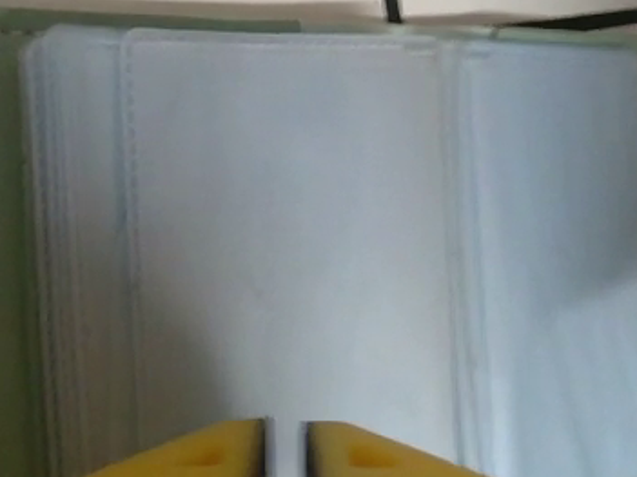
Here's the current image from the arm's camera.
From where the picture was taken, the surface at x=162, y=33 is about 9.8 centimetres away.
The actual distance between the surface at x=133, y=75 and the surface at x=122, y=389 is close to 4.2 centimetres.
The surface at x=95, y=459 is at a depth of 9.2 centimetres.
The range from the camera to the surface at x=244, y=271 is 10.3 centimetres.
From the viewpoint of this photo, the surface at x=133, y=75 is 9.4 centimetres away.
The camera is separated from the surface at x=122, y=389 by 9.3 centimetres.
